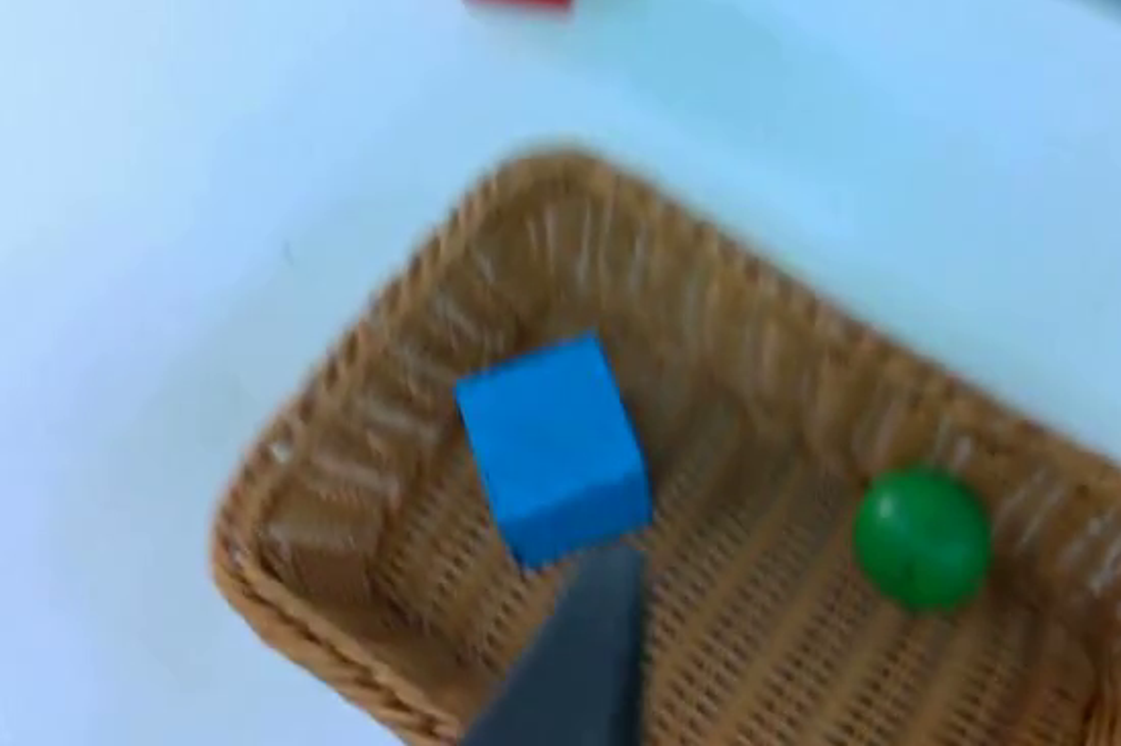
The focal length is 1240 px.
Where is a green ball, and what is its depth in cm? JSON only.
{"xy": [922, 537], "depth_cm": 39.2}
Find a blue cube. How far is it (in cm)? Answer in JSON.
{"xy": [551, 445], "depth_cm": 39.0}
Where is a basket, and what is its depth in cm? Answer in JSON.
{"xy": [306, 461], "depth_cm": 40.1}
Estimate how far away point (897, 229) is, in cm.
49.4
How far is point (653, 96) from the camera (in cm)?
52.4
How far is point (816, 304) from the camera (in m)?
0.41
